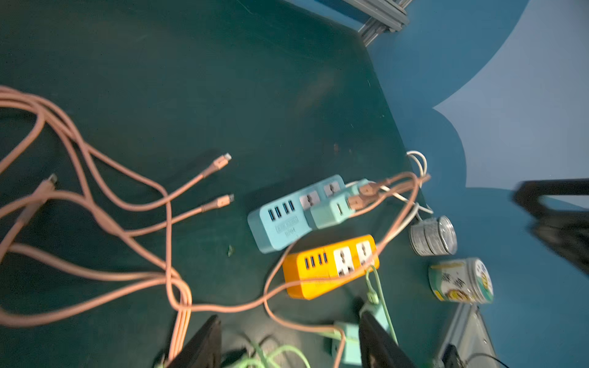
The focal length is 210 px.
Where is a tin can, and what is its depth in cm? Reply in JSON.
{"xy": [432, 234], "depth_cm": 40.7}
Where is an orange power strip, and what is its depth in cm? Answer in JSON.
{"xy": [330, 261], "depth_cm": 26.1}
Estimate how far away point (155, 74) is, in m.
0.217
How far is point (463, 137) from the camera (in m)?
0.481
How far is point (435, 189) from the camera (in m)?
0.549
